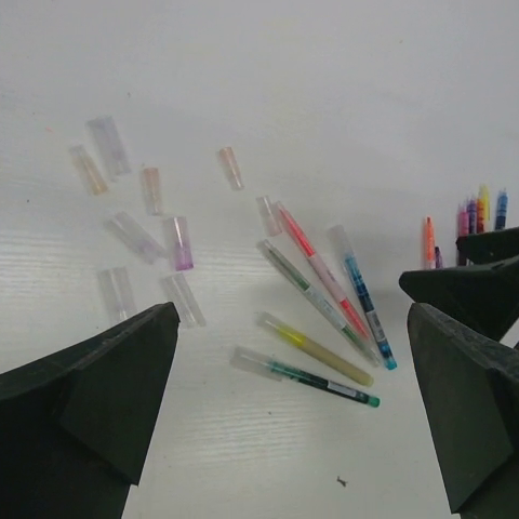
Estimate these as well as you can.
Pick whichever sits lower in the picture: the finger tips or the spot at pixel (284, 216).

the finger tips

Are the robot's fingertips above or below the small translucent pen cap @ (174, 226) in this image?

below

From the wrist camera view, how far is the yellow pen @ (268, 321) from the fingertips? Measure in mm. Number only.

192

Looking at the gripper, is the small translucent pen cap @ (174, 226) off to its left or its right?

left

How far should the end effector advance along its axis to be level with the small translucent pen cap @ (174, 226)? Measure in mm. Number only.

136

